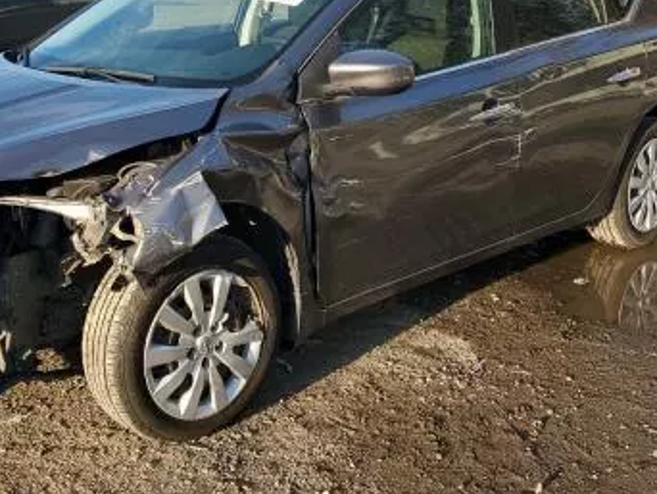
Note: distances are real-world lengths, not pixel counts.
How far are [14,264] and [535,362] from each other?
86.6 inches

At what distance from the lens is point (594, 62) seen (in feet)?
15.1

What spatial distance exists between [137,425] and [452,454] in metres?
1.08

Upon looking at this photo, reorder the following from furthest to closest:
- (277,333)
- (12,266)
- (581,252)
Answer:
(581,252) → (277,333) → (12,266)

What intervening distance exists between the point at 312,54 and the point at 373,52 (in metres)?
0.22

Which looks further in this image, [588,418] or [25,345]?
[588,418]

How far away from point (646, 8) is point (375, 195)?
93.6 inches

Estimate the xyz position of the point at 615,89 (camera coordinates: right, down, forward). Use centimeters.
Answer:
(141, -78, 476)

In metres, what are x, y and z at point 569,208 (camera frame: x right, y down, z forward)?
(1.16, -0.19, 4.70)

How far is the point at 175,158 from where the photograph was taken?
3.04 metres

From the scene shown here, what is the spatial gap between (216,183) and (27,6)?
10.8 m

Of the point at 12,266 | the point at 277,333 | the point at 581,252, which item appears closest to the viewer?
the point at 12,266

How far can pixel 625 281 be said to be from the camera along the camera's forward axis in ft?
16.2

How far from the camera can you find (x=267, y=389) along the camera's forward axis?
3.71 m

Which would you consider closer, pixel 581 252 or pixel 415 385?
pixel 415 385

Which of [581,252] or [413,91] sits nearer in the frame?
[413,91]

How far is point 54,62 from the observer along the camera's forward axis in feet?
12.7

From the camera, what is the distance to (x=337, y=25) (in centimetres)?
351

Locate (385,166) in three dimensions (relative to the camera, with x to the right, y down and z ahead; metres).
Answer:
(0.21, -0.31, 3.61)

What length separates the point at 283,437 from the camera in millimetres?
3370

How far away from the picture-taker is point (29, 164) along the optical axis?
2864mm

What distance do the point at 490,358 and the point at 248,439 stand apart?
1.21 meters

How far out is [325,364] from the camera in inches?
155
